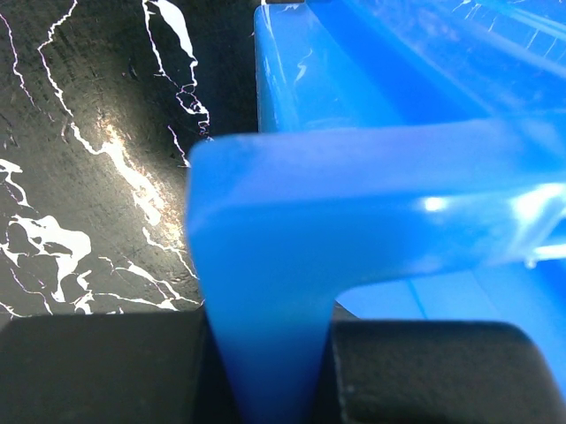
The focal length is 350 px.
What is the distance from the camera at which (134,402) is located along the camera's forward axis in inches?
1.49

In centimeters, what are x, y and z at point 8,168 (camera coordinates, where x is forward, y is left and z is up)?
(16.6, 13.4, 2.3)

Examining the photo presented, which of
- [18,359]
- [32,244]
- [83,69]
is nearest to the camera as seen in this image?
[18,359]

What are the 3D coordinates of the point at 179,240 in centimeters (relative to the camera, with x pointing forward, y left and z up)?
(21.0, 6.4, -1.6)

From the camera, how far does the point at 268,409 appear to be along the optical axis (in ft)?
0.218

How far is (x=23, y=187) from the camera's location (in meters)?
0.171

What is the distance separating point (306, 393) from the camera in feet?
0.209

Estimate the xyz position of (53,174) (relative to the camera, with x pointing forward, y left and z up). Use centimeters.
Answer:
(17.3, 11.7, 2.1)

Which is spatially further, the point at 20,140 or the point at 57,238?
the point at 57,238

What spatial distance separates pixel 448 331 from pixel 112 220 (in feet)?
0.622

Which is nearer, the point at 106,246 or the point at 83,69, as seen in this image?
the point at 83,69

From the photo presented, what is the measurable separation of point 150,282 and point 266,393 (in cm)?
17.5

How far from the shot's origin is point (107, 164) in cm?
17.9

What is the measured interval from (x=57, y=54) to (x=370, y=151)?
16.6 centimetres

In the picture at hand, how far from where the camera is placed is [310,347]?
5.6cm

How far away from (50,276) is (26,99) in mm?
98

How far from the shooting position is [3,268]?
0.186m

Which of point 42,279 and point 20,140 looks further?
point 42,279

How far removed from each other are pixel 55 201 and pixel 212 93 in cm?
10.0

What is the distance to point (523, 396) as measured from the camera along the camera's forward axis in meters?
0.038

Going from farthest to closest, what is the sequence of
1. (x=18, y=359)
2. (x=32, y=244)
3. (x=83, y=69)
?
1. (x=32, y=244)
2. (x=83, y=69)
3. (x=18, y=359)

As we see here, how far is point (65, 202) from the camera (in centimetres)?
18.1
